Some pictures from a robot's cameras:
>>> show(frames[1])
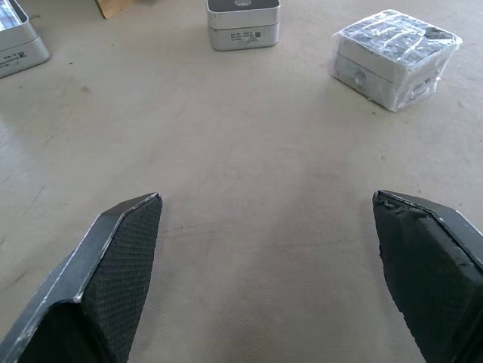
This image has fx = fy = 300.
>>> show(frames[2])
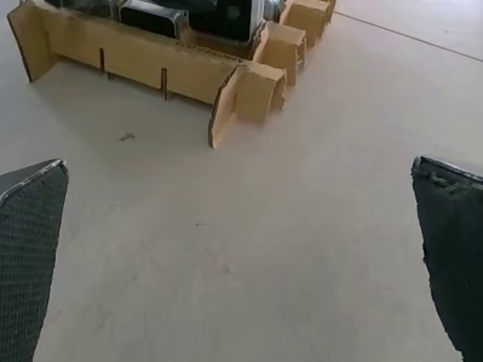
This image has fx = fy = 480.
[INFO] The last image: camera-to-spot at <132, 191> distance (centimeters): 24.8
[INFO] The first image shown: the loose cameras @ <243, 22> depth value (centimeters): 16.6
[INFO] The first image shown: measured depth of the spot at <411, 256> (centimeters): 7.3
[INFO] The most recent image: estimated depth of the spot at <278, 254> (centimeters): 23.4
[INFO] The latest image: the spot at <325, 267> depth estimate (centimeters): 23.2
